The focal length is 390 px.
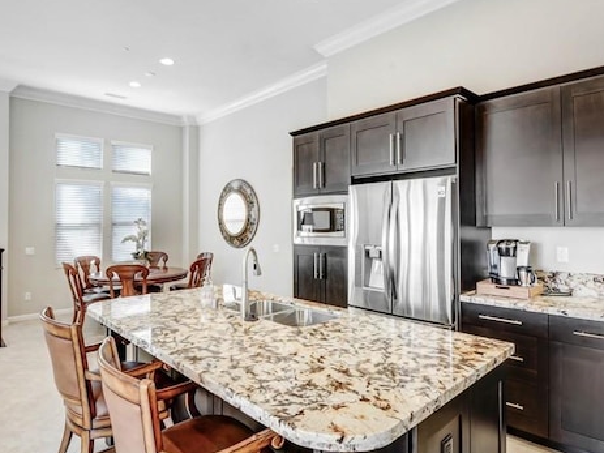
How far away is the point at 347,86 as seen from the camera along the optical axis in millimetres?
4219

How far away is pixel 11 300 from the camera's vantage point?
211 inches

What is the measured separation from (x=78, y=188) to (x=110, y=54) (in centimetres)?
260

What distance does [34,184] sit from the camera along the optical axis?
18.3 feet

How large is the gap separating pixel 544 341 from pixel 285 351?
190 centimetres

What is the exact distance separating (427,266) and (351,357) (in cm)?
170

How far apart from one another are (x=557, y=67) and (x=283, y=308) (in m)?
2.60

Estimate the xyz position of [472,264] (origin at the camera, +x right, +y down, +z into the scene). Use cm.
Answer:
(127, 28, 309)

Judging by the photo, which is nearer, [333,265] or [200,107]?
[333,265]

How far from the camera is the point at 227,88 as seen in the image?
5662 mm

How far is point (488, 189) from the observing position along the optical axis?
10.1ft

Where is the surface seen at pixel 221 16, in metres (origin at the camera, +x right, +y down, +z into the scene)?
(-0.78, -2.02, 3.66)

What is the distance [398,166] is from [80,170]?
5207 millimetres

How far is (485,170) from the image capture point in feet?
10.2

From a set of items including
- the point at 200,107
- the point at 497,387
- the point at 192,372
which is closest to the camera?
the point at 192,372

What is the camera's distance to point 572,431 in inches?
101

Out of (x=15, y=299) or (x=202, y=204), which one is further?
(x=202, y=204)

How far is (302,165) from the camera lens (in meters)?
4.14

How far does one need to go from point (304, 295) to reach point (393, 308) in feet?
3.57

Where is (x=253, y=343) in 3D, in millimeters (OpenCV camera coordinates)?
(-215, 511, 1703)

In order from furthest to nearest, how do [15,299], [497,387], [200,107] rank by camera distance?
1. [200,107]
2. [15,299]
3. [497,387]

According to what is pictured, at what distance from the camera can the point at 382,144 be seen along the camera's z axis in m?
3.42

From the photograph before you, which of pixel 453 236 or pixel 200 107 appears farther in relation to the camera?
pixel 200 107
